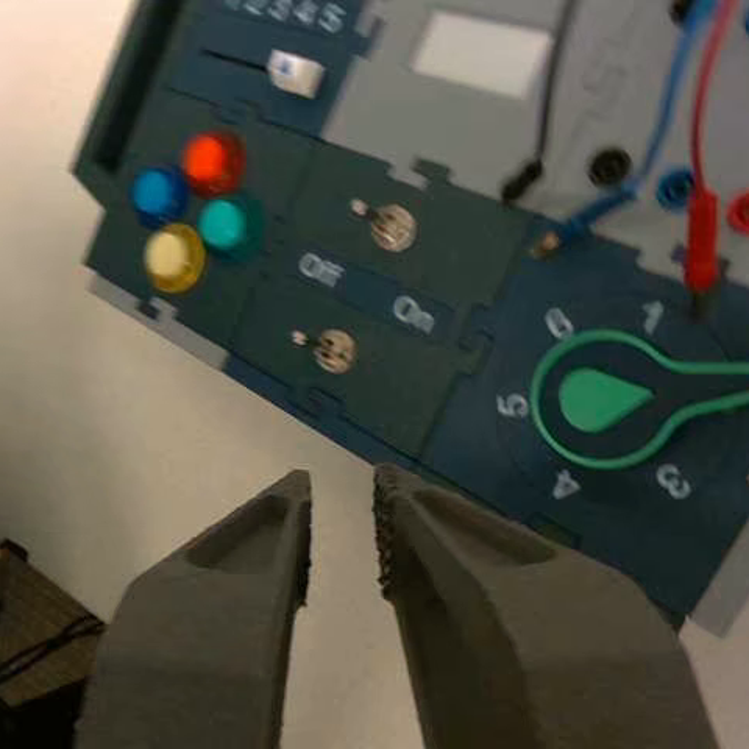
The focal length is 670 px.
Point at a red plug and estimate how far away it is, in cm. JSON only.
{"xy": [701, 227], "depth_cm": 18.4}
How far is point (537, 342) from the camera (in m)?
0.229
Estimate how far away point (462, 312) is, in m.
0.244
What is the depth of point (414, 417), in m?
0.250
